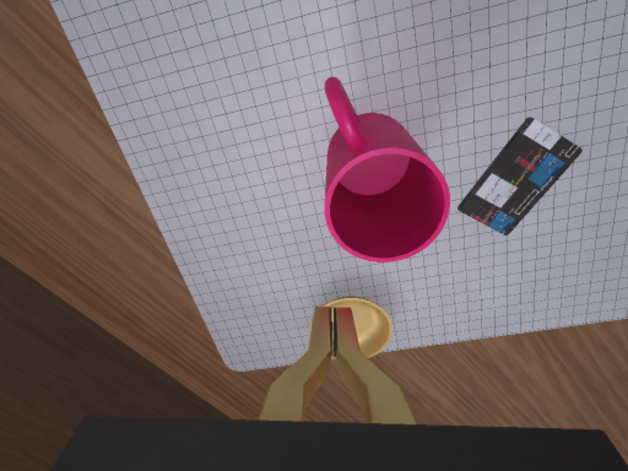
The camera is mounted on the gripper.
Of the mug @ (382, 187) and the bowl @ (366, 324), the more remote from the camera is the bowl.
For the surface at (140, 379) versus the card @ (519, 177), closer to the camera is the card @ (519, 177).
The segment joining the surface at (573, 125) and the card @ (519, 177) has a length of 2.0 in.
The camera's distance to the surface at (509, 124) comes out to 10.8 in.
